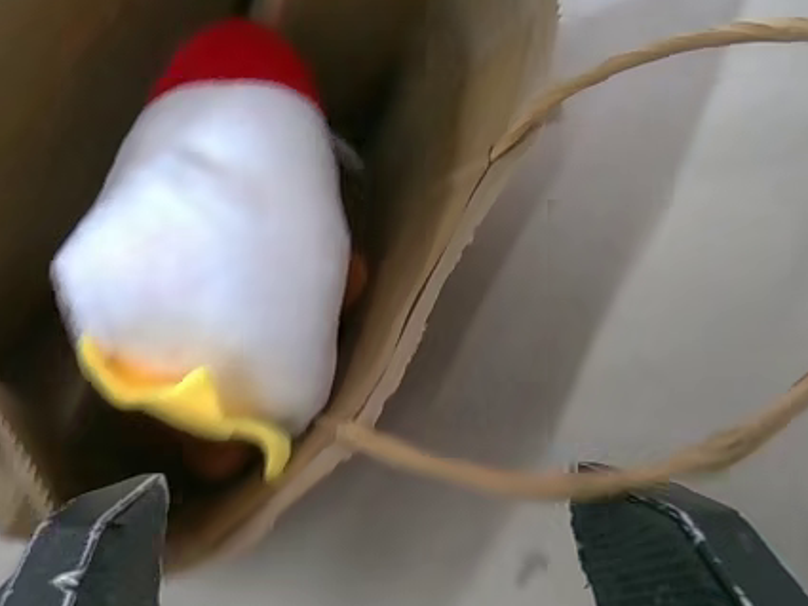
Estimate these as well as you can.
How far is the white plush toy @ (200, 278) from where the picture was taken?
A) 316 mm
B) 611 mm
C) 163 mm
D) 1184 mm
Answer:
C
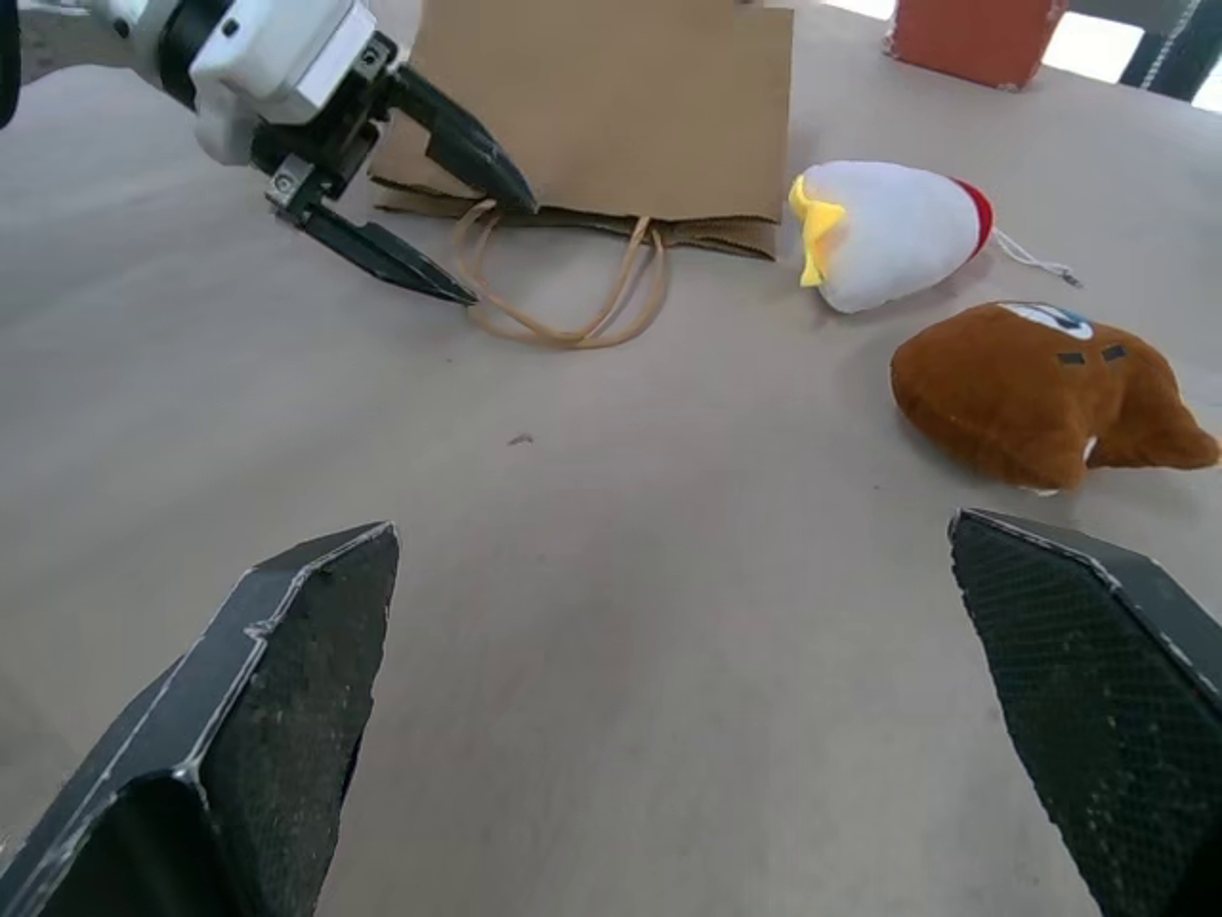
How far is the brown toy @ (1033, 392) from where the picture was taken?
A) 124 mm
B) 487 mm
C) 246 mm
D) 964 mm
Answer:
C
